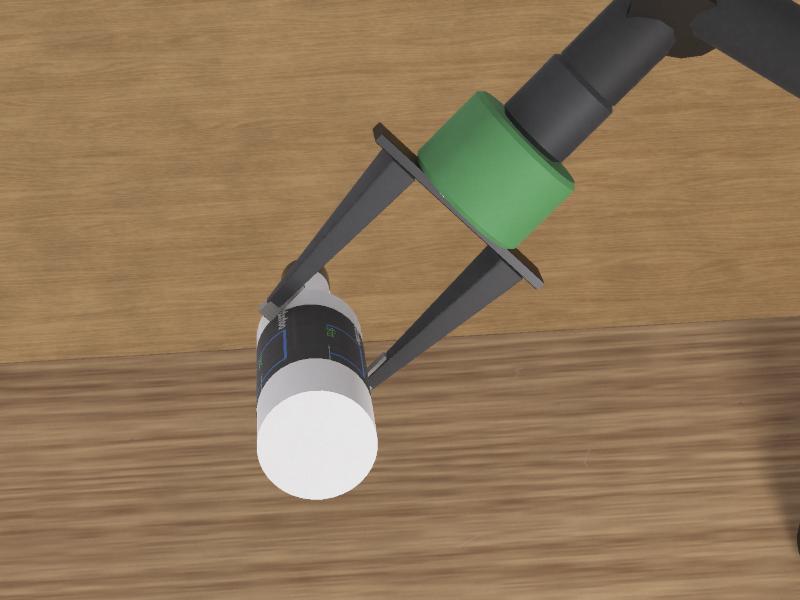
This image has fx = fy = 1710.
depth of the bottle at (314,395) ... 84 centimeters
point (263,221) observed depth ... 189 centimeters
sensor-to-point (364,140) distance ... 194 centimeters
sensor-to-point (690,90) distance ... 198 centimeters
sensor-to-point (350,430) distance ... 84 centimeters
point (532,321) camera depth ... 182 centimeters
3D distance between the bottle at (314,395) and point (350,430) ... 3 centimeters
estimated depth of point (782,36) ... 84 centimeters
